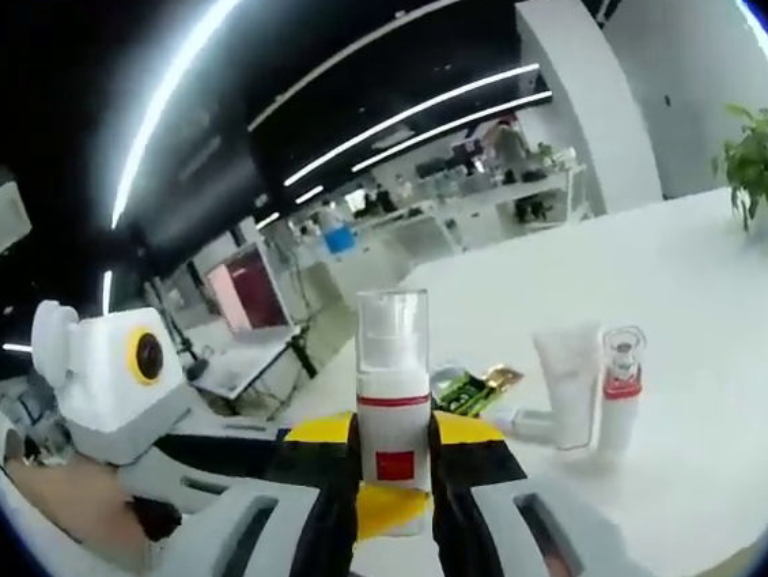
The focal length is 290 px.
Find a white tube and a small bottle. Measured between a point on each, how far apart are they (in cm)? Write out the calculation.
White tube: pixel (567, 350), depth ≈ 20.4 cm
Small bottle: pixel (394, 395), depth ≈ 10.0 cm
Difference in the image plane ≈ 14.3 cm
Depth difference = 20.4 - 10.0 = 10.4 cm
Straight-line distance = √(difference in the image plane² + depth difference²) = √(14.3² + 10.4²) = 17.7 cm
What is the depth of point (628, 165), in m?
1.863
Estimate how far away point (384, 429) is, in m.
0.100
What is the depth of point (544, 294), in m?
0.623
